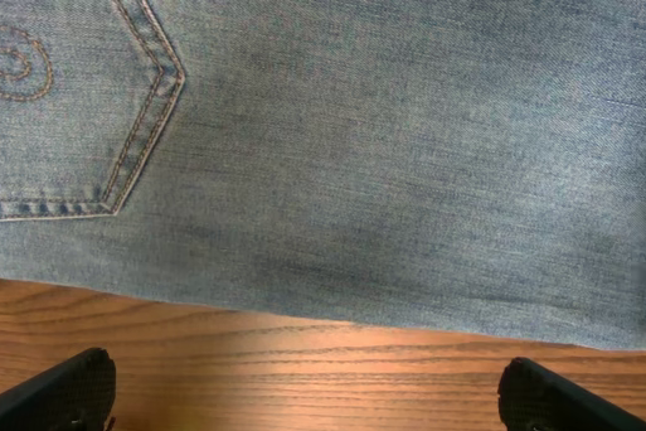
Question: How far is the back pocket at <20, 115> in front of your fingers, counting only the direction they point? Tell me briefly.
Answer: Around 3.5 inches forward.

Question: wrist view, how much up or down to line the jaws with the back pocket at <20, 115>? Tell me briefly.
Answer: Move 1.7 inches up.

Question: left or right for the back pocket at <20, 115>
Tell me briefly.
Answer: Left, that's it.

